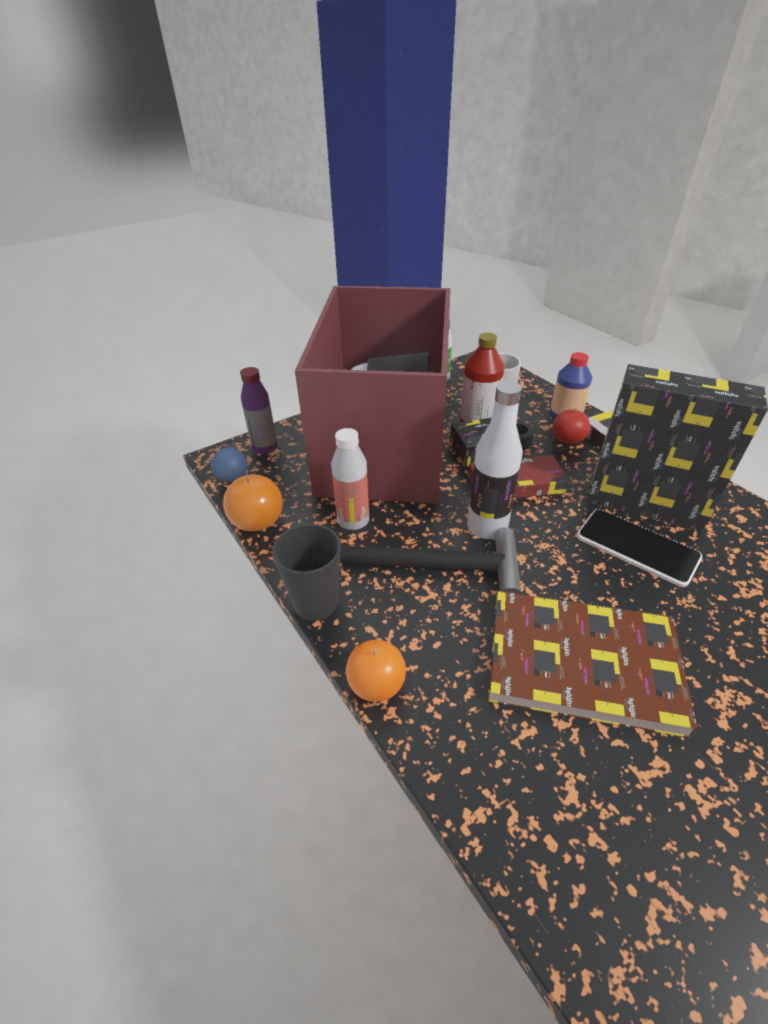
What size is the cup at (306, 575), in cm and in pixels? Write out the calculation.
Physical size ≈ 11.9 cm
Endpoints: (306, 524), (306, 619)
Apparent size = 619 - 524 = 95 px
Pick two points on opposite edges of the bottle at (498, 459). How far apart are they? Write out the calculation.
Physical size ≈ 5.9 cm
Endpoints: (475, 457), (520, 462)
Apparent size = sqrt((520 - 475)^2 + (462 - 457)^2) = 45 px
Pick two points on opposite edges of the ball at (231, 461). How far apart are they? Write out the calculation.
Physical size ≈ 5.3 cm
Endpoints: (214, 472), (243, 455)
Apparent size = sqrt((243 - 214)^2 + (472 - 455)^2) = 34 px
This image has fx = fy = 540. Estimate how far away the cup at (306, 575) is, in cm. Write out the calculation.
Depth = focal length * physical size / apparent size = 540 * 11.9 / 95 = 67.6 cm
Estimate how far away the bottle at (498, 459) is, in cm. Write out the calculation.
Depth = focal length * physical size / apparent size = 540 * 5.9 / 45 = 70.8 cm
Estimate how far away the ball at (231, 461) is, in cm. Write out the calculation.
Depth = focal length * physical size / apparent size = 540 * 5.3 / 34 = 84.2 cm
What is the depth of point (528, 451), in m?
0.943
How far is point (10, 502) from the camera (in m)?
1.851
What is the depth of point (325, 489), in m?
0.852
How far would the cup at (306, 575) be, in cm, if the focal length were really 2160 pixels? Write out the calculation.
Depth = focal length * physical size / apparent size = 2160 * 11.9 / 95 = 270.6 cm
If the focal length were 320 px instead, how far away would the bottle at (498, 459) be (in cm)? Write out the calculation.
Depth = focal length * physical size / apparent size = 320 * 5.9 / 45 = 42.0 cm
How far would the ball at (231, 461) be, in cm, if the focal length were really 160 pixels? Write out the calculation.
Depth = focal length * physical size / apparent size = 160 * 5.3 / 34 = 24.9 cm
